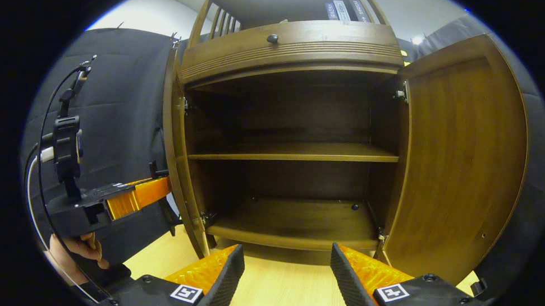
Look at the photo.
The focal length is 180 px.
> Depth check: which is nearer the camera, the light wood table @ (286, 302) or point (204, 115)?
light wood table @ (286, 302)
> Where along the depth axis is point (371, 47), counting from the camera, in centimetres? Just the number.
27.5
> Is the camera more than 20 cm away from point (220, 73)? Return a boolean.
True
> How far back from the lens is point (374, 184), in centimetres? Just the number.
52.8
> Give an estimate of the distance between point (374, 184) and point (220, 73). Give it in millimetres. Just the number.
594
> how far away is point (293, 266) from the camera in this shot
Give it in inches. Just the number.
16.9
